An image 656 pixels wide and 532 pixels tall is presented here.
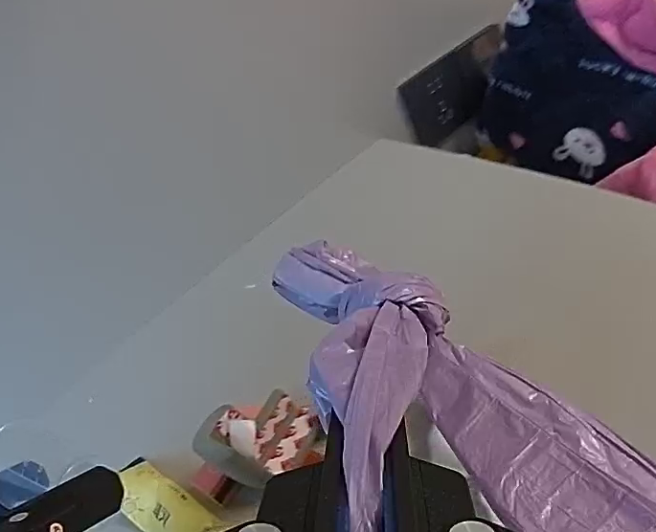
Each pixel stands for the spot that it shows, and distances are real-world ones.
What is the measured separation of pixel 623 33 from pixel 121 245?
521 millimetres

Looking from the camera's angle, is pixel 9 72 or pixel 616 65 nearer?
pixel 9 72

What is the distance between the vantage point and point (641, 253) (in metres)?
0.347

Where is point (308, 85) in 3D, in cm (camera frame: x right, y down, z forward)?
(-2.0, -17.5, 55.1)

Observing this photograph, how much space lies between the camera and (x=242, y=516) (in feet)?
1.069

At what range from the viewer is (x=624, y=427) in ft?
0.875

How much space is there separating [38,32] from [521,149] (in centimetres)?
47.6

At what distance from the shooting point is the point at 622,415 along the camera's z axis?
10.71 inches

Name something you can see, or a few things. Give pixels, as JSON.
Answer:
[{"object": "knotted purple plastic bag", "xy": [415, 370]}]

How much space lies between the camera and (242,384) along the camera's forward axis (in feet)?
1.374

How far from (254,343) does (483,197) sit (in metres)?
0.216

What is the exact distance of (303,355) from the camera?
0.414 m

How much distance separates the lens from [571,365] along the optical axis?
1.022ft

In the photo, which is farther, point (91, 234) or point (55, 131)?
point (91, 234)

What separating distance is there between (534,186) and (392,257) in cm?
13.0

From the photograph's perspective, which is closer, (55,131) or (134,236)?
(55,131)

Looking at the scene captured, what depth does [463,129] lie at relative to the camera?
26.20 inches

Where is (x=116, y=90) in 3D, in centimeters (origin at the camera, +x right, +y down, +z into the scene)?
(-17.8, -14.6, 45.2)
